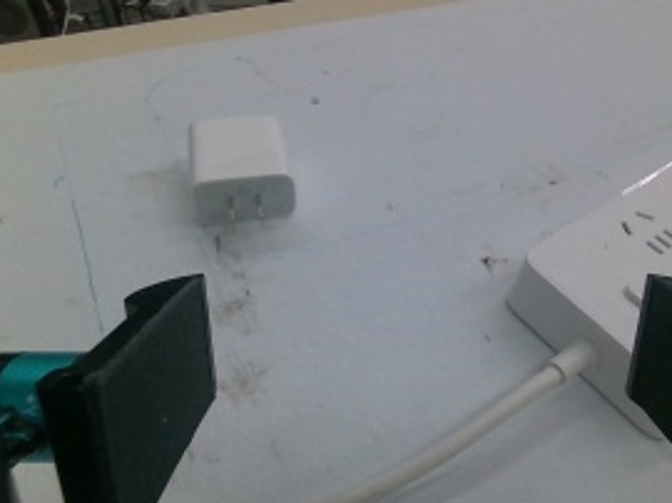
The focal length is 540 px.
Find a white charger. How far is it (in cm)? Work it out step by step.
Pixel: (240, 163)
Edge pixels: (192, 174), (288, 164)
Size in the image = sqrt((288 - 192)^2 + (174 - 164)^2) = 97 px
True size ≈ 4.3 cm
Depth = focal length * true size / size in the image = 540 * 4.3 / 97 = 23.9 cm
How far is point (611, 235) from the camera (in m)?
0.230
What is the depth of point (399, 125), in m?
0.319
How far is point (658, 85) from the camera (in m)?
0.369
